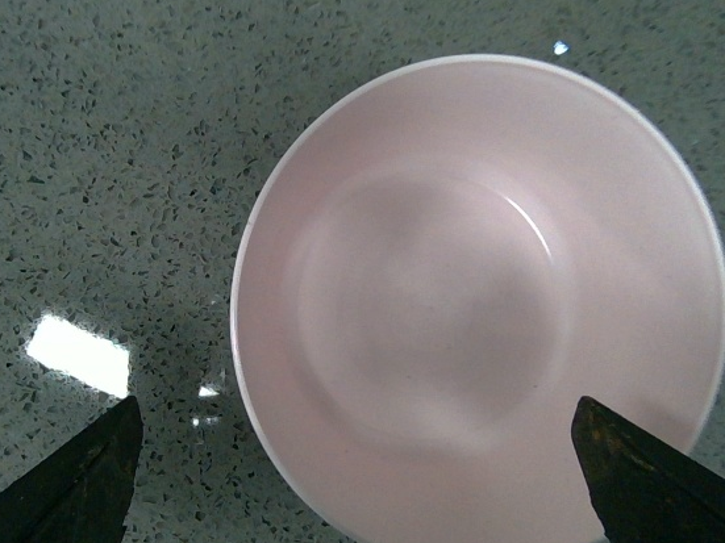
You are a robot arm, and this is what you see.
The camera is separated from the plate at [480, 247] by 16.3 centimeters.
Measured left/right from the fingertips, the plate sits 4.7 centimeters right.
